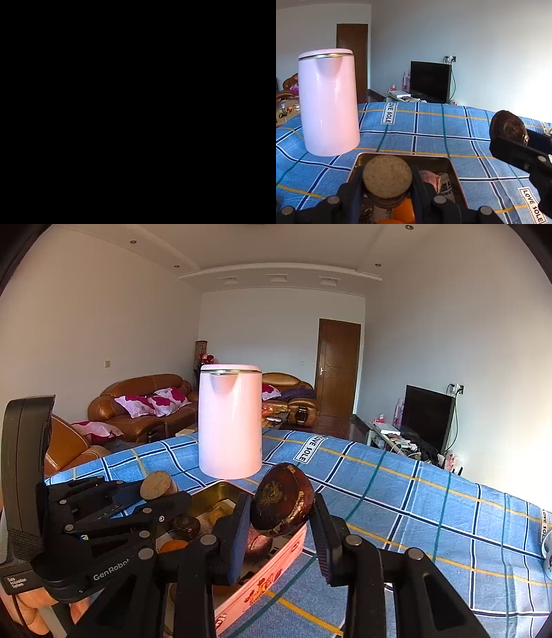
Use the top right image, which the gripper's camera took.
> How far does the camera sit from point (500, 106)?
About 134.7 cm from the camera.
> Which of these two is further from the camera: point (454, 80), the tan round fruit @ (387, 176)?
point (454, 80)
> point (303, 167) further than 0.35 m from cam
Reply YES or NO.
NO
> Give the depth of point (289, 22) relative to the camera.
Close to 252.4 cm.
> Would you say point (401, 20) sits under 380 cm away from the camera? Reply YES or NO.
YES
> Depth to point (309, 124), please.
25.8 cm or so.
